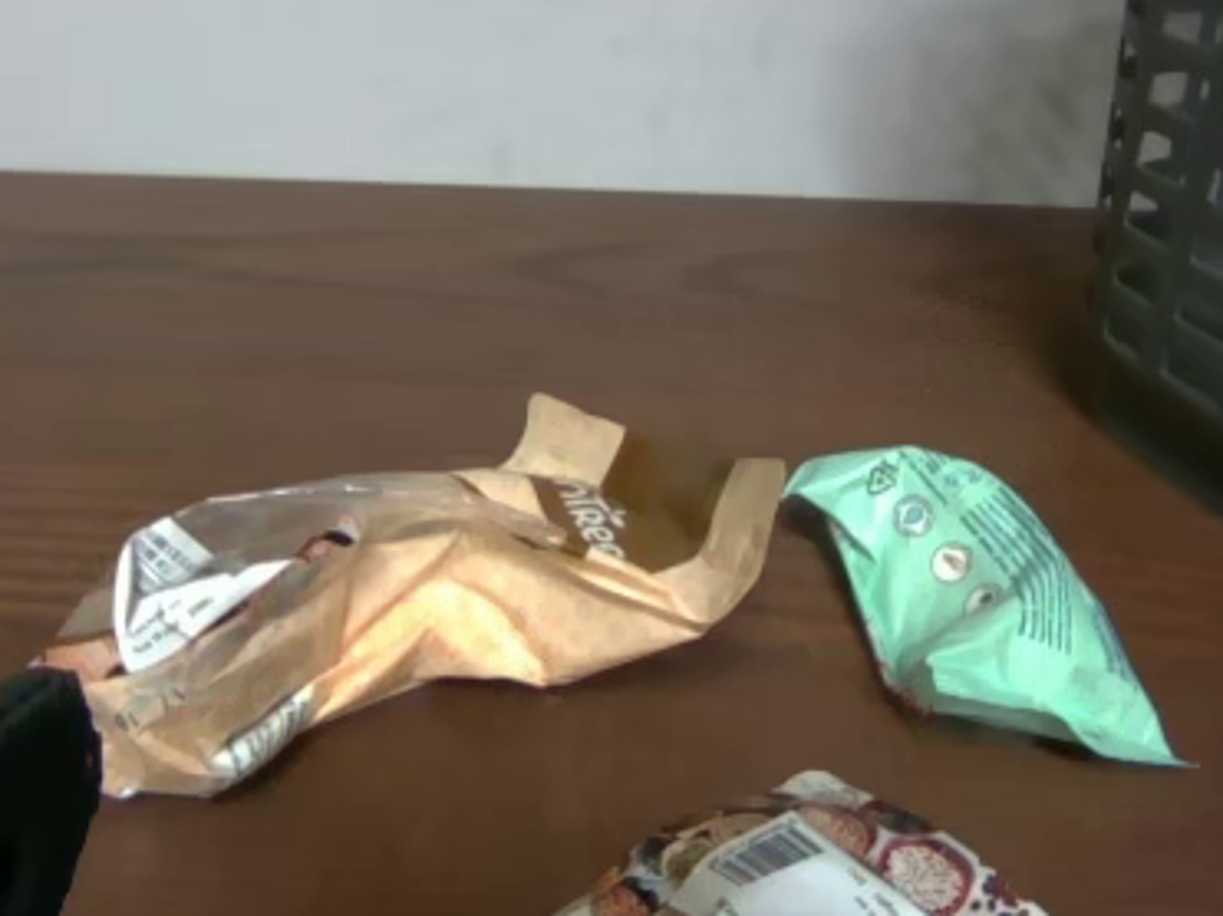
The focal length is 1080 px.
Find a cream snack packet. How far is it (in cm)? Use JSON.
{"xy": [324, 594], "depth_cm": 26.9}
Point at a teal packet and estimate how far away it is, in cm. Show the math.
Pixel: (993, 634)
Edge pixels: (885, 670), (1072, 572)
Size in the image = sqrt((1072 - 885)^2 + (670 - 572)^2) = 211 px
True size: about 5.9 cm
Distance = focal length * true size / size in the image = 1080 * 5.9 / 211 = 30.2 cm
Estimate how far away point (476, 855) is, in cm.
26.1
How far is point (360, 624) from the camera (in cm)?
27.9
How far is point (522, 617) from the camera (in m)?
0.276
